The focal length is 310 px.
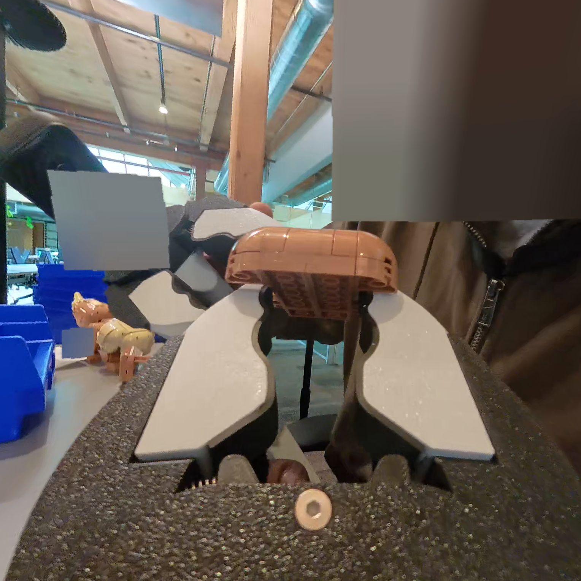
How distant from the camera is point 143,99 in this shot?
16.015 feet

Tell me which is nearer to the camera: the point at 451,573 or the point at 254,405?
the point at 451,573

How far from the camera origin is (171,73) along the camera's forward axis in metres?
4.20

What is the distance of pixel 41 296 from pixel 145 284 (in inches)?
34.92

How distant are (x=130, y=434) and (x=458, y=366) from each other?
8.0cm

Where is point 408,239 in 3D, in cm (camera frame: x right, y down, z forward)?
(12.8, -5.2, 31.7)

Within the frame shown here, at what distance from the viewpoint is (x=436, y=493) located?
4.8cm

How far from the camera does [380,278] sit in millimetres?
101

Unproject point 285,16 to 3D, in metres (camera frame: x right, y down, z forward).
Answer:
(-0.020, -2.443, 2.871)

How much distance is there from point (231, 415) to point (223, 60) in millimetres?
4209

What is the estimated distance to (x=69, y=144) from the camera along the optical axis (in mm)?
191

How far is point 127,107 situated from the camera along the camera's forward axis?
515.6cm

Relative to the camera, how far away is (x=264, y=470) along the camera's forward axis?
25.4cm

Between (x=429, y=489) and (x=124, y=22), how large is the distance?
472.3 centimetres

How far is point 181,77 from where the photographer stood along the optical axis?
4.25m

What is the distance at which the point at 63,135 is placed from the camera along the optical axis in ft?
0.62

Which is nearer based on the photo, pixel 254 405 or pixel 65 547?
pixel 65 547

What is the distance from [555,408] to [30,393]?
421 millimetres

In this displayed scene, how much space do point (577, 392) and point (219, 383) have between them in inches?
8.14

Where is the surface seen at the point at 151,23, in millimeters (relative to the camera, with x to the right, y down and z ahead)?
(-1394, -2732, 3416)
